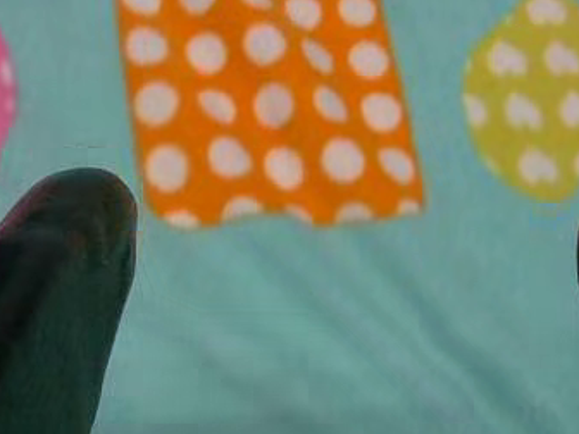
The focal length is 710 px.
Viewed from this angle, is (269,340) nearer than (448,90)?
Yes

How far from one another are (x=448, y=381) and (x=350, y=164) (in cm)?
9.9

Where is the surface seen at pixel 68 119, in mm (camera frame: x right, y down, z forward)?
(-93, -41, 296)

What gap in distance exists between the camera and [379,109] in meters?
0.321

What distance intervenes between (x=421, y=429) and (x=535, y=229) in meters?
0.105

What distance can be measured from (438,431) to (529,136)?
0.145 meters

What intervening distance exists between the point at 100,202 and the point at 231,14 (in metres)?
0.242

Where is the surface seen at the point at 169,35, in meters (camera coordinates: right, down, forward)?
(-0.054, -0.082, 0.313)

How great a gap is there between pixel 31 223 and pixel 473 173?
0.864 feet

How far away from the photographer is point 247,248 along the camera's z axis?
0.951ft

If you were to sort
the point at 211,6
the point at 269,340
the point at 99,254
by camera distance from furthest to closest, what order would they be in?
1. the point at 211,6
2. the point at 269,340
3. the point at 99,254

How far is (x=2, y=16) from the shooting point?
0.304m

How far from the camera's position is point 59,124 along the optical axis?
0.294 metres

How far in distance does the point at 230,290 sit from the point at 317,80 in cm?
10.2

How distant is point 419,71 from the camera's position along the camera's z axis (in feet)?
1.084

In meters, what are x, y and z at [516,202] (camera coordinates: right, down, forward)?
(0.105, -0.007, 0.318)

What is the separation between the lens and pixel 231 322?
28.0 cm

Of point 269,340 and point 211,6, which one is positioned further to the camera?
point 211,6

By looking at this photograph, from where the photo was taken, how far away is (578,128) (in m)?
0.336

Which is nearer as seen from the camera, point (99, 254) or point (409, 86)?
point (99, 254)

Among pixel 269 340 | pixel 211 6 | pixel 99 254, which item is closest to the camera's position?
pixel 99 254

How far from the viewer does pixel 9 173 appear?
286mm

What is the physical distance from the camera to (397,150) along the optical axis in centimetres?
31.6
